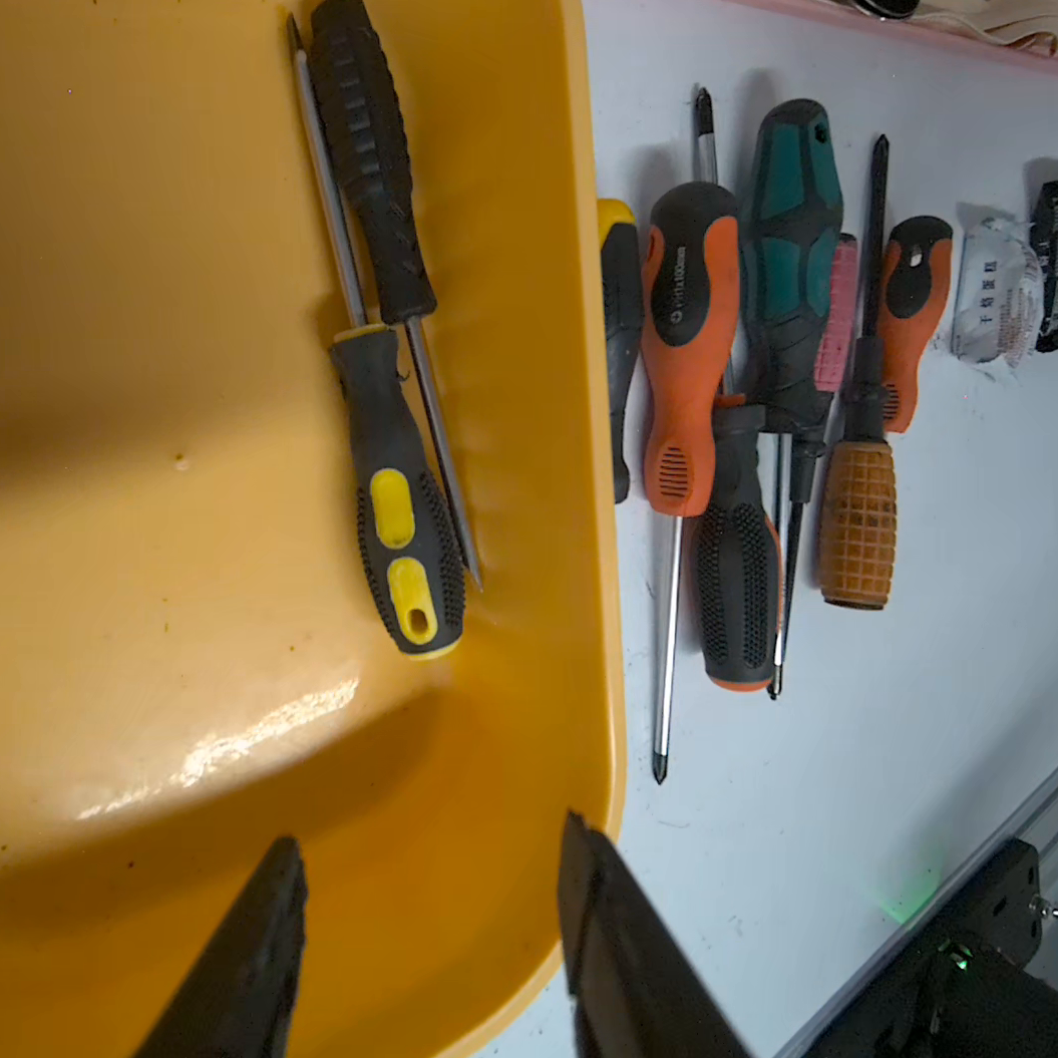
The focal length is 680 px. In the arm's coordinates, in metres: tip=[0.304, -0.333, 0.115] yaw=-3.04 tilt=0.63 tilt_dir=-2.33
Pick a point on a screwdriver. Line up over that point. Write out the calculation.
Screwdriver: pixel (354, 83)
Going straight down, the gripper lands at: (257, 659)
Offset right in the picture ≈ 0.020 m
Offset up in the picture ≈ 0.133 m
Picture right, in the arm's axes = (cos(yaw), sin(yaw)) = (cos(-3.04), sin(-3.04)) = (-0.995, -0.101)
Picture up, in the arm's axes = (-sin(yaw), cos(yaw)) = (0.101, -0.995)
Move = offset right · picture right + offset up · picture up = 0.020 · (-0.995, -0.101) + 0.133 · (0.101, -0.995) = (-0.006, -0.134) m
Target = tip + move = (0.304, -0.333) + (-0.006, -0.134) = (0.298, -0.467) m
Length of the move = √((-0.006)² + (-0.134)²) = 0.134 m
Lined up before the move (within 0.02 m)? 0.134 ≥ 0.02, so no
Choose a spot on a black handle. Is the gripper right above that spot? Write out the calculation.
Black handle: pixel (735, 539)
Going straight down, the gripper lands at: (257, 659)
Offset right in the picture ≈ 0.156 m
Offset up in the picture ≈ 0.021 m
Picture right, in the arm's axes = (cos(yaw), sin(yaw)) = (cos(-3.04), sin(-3.04)) = (-0.995, -0.101)
Picture up, in the arm's axes = (-sin(yaw), cos(yaw)) = (0.101, -0.995)
Move = offset right · picture right + offset up · picture up = 0.156 · (-0.995, -0.101) + 0.021 · (0.101, -0.995) = (-0.153, -0.037) m
Target = tip + move = (0.304, -0.333) + (-0.153, -0.037) = (0.151, -0.370) m
Length of the move = √((-0.153)² + (-0.037)²) = 0.157 m
Lined up (within 0.02 m)? 0.157 ≥ 0.02, so no
